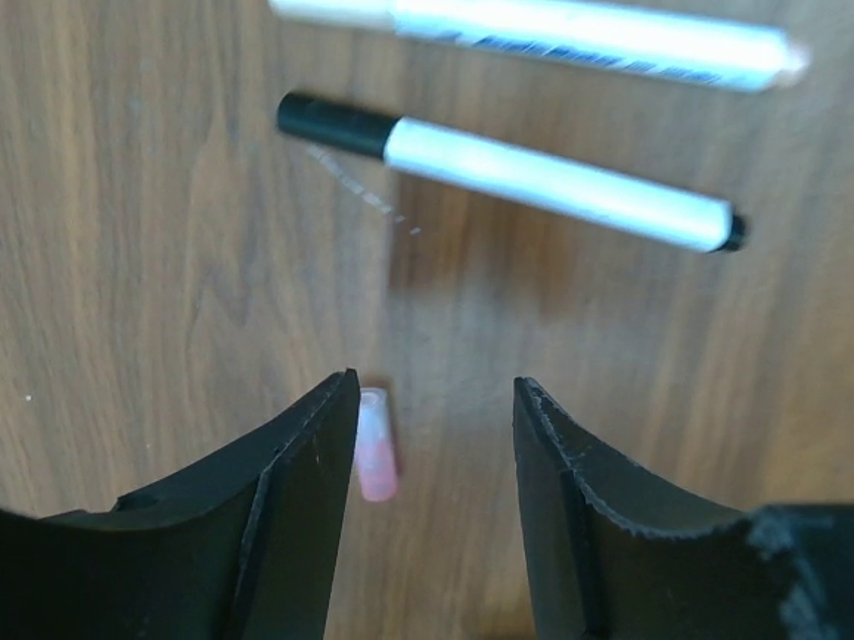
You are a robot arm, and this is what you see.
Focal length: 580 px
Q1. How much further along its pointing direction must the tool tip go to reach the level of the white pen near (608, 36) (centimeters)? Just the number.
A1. 4.8

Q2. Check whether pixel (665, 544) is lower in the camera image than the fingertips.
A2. yes

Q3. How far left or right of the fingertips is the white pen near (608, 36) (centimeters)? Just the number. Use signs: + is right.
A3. +4.1

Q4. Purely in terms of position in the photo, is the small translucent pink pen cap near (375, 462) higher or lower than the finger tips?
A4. lower

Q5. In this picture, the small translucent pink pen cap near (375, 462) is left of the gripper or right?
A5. left

